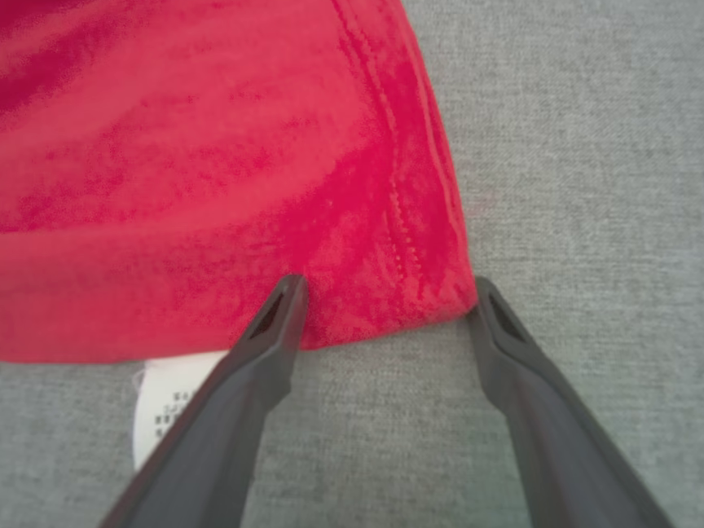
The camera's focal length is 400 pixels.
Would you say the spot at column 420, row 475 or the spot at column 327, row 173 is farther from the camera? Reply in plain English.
It would be the spot at column 327, row 173.
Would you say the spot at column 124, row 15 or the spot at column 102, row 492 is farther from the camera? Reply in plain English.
It would be the spot at column 124, row 15.
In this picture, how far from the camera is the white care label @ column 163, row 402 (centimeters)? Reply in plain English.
9.6 cm.
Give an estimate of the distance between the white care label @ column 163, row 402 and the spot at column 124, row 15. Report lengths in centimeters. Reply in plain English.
~13.0 cm
